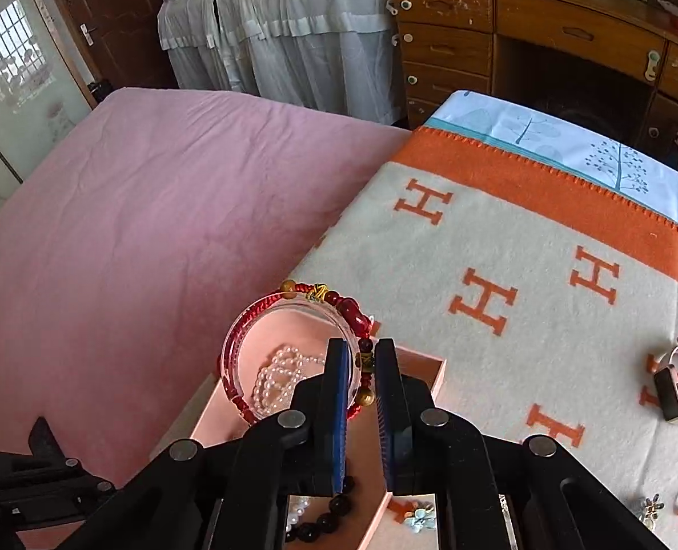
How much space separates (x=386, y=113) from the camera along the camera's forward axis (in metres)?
1.325

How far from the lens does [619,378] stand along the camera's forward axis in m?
0.190

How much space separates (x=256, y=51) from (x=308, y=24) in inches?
11.81

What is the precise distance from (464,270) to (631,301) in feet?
0.506

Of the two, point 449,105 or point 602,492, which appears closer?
point 602,492

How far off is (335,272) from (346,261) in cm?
1.4

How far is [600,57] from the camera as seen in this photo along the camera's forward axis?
0.598m

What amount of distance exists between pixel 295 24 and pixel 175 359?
1217mm

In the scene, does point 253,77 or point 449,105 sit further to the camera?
point 253,77

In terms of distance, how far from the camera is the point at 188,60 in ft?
5.388

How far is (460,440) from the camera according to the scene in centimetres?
7.0

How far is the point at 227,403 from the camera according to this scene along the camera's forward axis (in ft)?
0.743

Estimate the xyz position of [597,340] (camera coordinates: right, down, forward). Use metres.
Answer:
(0.196, 0.052, 0.210)

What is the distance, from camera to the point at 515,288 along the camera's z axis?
0.252m

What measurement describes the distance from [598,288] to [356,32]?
1.136m

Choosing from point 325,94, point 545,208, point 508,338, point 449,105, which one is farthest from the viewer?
point 325,94

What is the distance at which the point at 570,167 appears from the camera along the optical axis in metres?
0.307

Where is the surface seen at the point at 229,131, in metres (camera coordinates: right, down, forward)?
(-0.254, -0.325, 0.726)

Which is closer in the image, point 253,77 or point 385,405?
point 385,405

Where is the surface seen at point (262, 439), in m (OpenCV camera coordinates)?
(-0.017, 0.037, 0.071)

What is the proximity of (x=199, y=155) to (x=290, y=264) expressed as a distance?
41.4 cm

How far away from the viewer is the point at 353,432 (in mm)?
219

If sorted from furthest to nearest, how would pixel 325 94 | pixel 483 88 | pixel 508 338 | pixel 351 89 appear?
pixel 325 94
pixel 351 89
pixel 483 88
pixel 508 338
